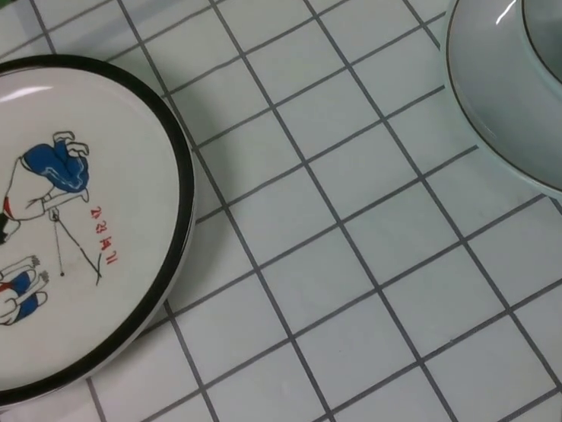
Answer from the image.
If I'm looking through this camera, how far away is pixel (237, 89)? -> About 386 millimeters
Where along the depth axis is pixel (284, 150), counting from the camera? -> About 365 millimeters
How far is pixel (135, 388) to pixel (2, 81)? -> About 187 millimeters
